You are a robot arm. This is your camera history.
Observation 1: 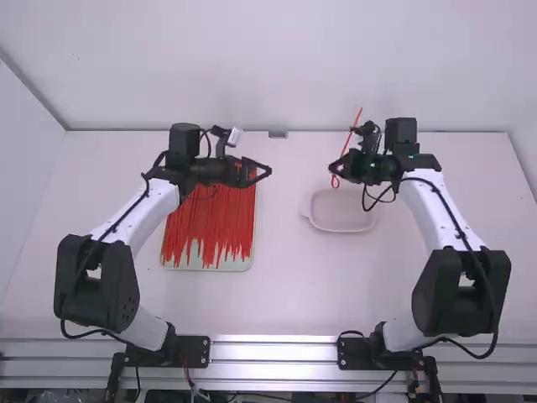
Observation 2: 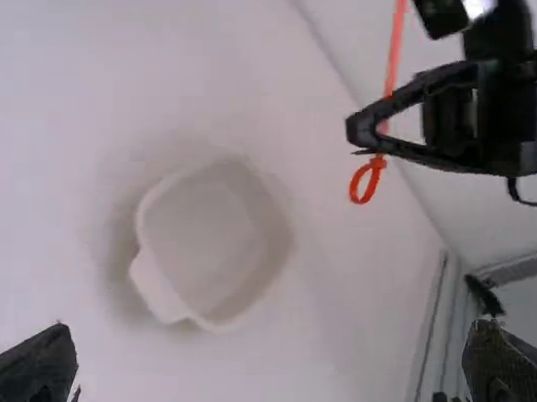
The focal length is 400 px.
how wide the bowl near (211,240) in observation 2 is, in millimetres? 143 mm
